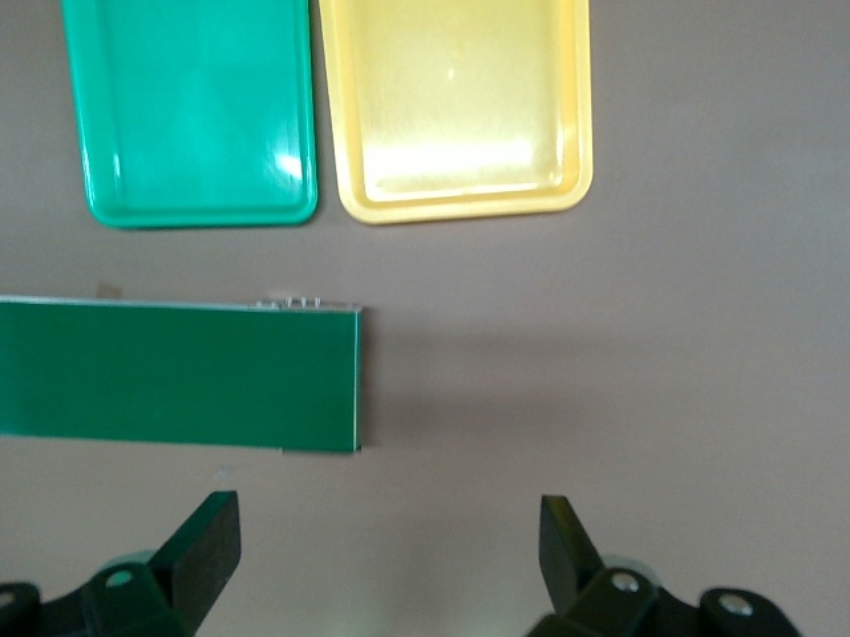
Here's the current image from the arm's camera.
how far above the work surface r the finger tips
16.7 inches.
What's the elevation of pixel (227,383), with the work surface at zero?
2.7 inches.
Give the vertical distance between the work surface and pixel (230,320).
2.6 inches.
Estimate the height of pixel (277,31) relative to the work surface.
0.0 inches.
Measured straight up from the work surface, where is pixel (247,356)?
2.6 inches.
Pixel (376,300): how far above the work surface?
0.0 inches.
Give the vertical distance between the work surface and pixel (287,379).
2.6 inches.
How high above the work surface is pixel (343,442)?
2.7 inches.
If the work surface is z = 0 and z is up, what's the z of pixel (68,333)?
2.7 inches.
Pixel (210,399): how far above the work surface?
2.7 inches.
